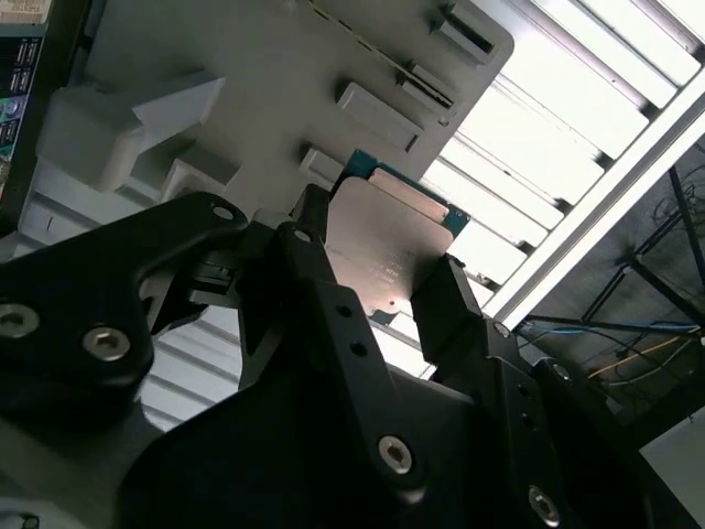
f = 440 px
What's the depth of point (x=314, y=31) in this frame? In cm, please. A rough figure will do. 26 cm.
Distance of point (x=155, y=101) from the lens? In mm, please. 183 mm.
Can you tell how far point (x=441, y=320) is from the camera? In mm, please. 134 mm.
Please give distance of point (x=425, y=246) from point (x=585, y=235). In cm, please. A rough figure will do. 23 cm.
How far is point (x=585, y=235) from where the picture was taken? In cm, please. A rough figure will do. 32 cm.
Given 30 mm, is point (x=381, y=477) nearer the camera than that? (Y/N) N.
